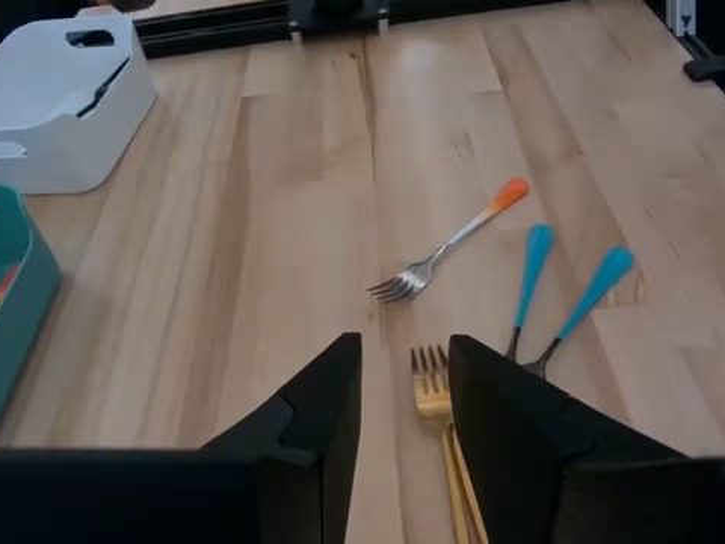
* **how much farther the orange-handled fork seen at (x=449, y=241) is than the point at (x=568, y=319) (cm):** 5
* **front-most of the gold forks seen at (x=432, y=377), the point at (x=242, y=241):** gold forks seen at (x=432, y=377)
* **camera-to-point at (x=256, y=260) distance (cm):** 39
